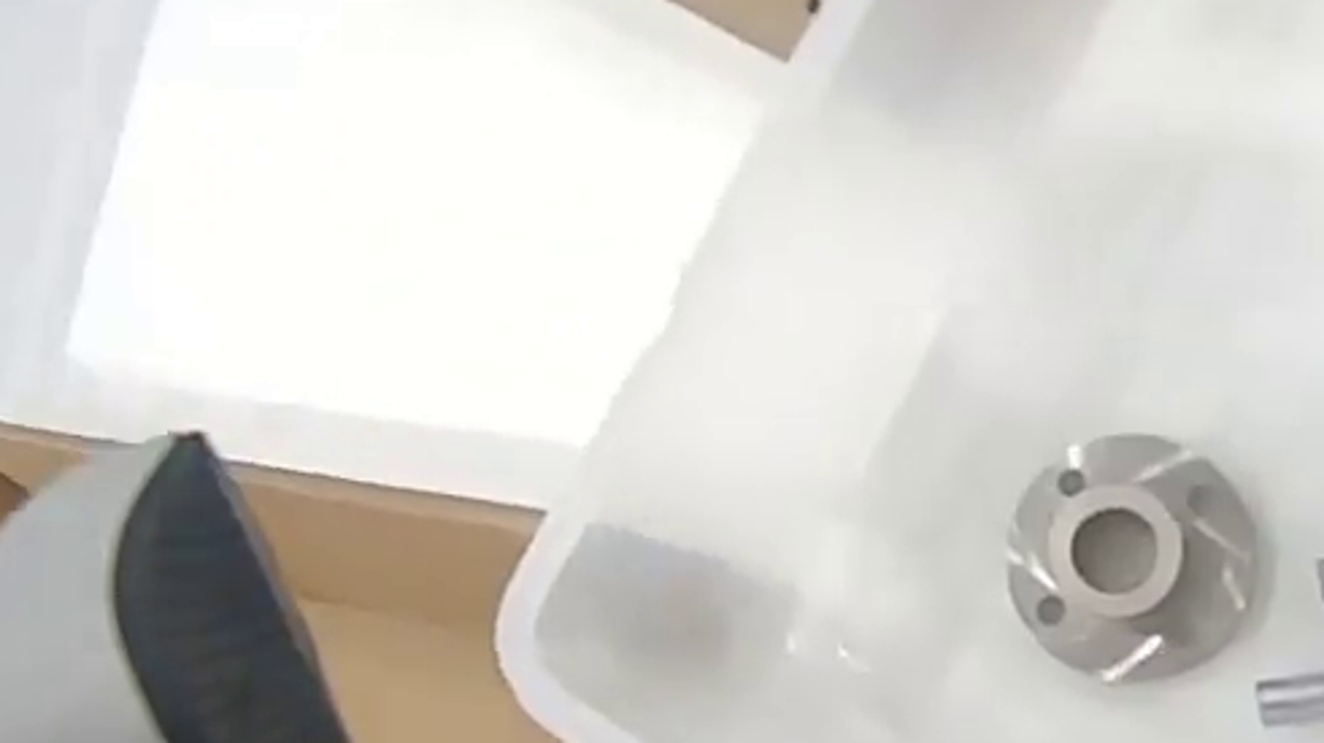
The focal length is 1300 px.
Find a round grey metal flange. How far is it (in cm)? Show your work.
Pixel: (1133, 552)
Opposite edges: (1009, 557), (1257, 557)
Size in pixels = 1257 − 1009 = 248 px
Physical size ≈ 5.4 cm
Depth = focal length × physical size ÷ size in pixels = 1300 × 5.4 ÷ 248 = 28.3 cm
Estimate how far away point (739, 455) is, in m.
0.299
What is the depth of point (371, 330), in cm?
38.5
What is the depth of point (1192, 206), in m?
0.302
